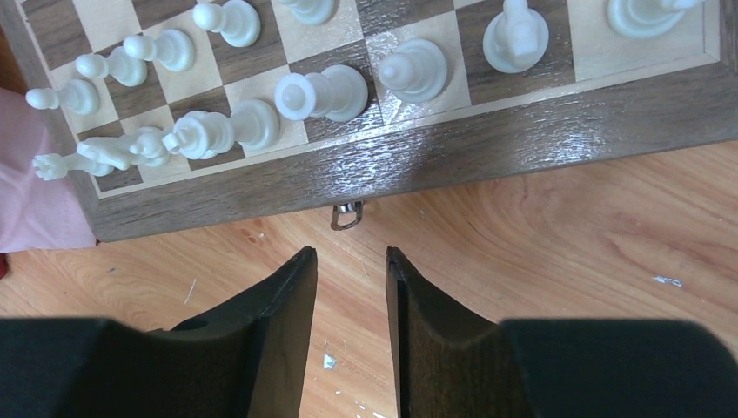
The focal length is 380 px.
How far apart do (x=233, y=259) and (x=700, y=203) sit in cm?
20.7

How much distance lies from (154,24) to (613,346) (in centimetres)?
18.0

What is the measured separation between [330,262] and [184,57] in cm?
10.9

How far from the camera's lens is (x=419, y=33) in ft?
0.394

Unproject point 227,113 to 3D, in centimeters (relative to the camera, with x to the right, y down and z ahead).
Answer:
(-5.6, -3.8, 15.2)

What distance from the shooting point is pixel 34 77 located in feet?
0.587

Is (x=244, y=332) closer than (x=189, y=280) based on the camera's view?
Yes

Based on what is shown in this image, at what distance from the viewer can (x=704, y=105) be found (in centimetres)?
10.3

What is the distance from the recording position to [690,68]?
0.101 m

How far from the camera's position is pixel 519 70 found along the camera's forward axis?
11.1 centimetres

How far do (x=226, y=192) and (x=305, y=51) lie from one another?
0.228 ft

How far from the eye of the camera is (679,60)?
10.2 centimetres

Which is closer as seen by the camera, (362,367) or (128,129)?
(128,129)

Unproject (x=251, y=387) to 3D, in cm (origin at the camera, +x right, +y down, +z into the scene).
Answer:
(-2.0, 3.2, 6.6)

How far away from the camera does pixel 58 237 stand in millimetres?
227

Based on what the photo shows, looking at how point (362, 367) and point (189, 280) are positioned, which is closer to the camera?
point (362, 367)

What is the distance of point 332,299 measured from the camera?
19.2 centimetres

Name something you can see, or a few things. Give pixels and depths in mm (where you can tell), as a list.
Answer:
- small metal latch (345, 214)
- orange wood-grain worktop (566, 235): 147 mm
